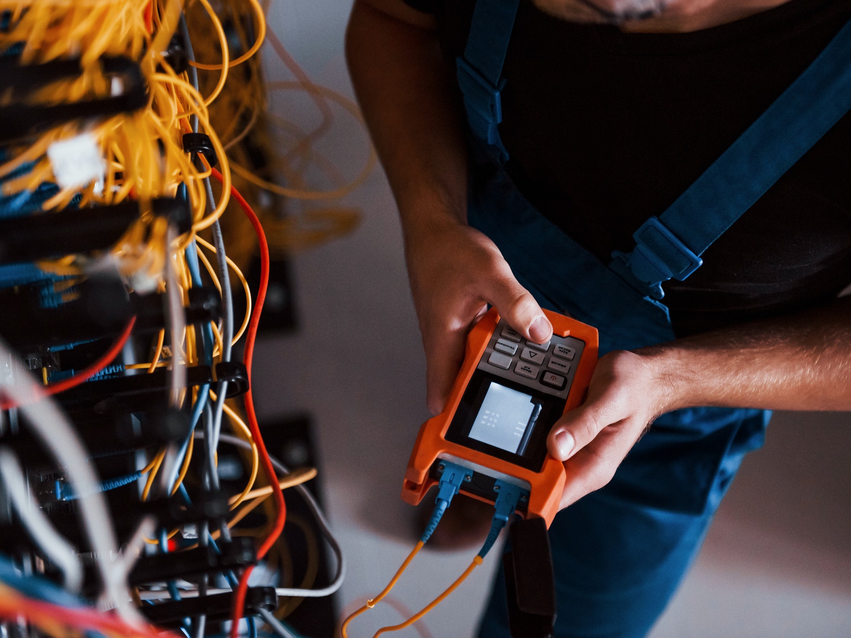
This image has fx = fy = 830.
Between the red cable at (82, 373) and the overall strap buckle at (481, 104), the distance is 51.7 cm.
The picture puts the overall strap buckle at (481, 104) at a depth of 88.9 cm.
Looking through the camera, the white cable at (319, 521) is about 72.2 cm away.
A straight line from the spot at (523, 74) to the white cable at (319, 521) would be 49.6 cm long.
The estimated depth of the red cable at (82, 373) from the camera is 53.4 cm.
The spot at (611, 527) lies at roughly 109.8 cm from the camera.
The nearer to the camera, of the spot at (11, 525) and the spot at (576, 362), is the spot at (11, 525).
